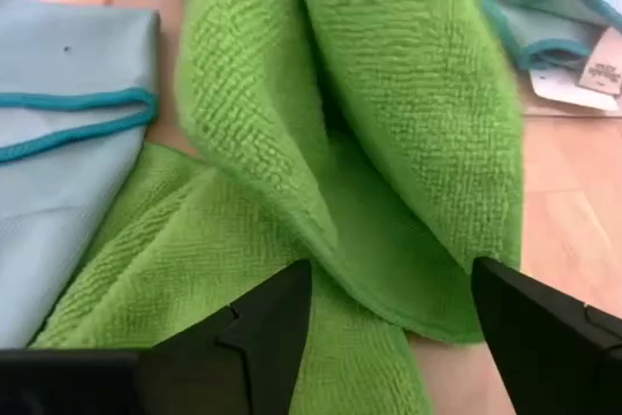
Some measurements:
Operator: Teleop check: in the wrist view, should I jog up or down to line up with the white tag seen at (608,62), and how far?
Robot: Offset is 6.0 centimeters up.
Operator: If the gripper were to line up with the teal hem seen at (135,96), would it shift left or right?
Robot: left
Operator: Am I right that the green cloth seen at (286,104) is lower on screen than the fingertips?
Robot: No.
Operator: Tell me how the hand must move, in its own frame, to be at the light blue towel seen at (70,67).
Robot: To get to the light blue towel seen at (70,67): 13.8 centimeters left, 5.7 centimeters up and 8.1 centimeters forward.
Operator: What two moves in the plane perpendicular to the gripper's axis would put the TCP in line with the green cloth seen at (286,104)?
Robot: In the gripper's frame, pointing the fingers straight at the green cloth seen at (286,104) calls for a shift of 2.9 centimeters left and 4.7 centimeters up.
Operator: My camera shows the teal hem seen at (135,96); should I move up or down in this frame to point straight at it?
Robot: Move up in the image.
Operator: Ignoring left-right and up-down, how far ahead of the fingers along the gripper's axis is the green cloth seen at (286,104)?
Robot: The green cloth seen at (286,104) is 0.9 centimeters ahead.
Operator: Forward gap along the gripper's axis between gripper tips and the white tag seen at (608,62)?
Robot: Close to 14.1 centimeters.
